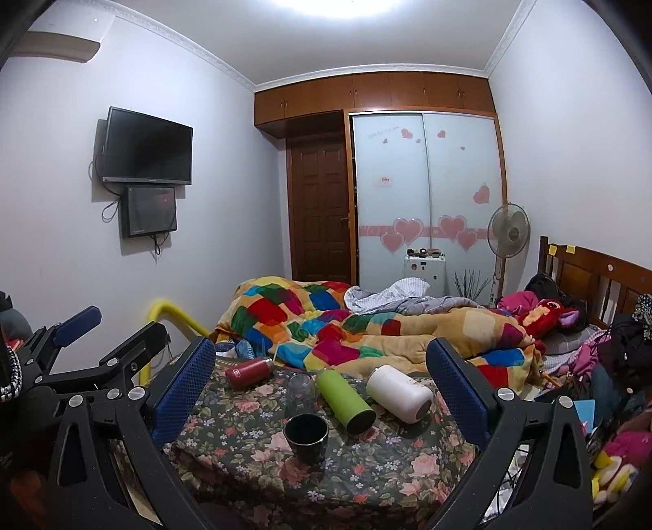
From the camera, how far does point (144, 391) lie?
0.253 feet

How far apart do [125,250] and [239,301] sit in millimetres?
764

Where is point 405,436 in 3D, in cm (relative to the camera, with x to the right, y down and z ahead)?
(16.9, 32.2, 38.7)

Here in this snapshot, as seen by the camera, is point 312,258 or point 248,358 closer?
point 248,358

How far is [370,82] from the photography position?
1952mm

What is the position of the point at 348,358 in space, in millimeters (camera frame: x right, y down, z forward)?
(104, 309, 833)

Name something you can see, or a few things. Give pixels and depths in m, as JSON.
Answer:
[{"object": "floral tablecloth", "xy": [253, 432], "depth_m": 0.427}]

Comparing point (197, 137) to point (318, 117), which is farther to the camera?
point (318, 117)

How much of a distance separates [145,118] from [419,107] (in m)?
2.250

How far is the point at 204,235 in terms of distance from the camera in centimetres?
182.2

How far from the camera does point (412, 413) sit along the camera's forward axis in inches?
15.41

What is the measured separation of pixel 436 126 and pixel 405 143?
0.373 meters

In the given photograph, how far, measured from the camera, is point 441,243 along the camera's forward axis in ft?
7.001

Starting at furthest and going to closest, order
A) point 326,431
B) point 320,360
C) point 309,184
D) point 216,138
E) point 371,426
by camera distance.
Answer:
point 309,184 → point 216,138 → point 320,360 → point 371,426 → point 326,431

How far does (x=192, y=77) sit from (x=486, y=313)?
7.897ft

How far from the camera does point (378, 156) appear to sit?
2156mm

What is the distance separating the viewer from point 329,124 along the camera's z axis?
2514mm

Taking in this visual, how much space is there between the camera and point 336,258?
10.192 ft
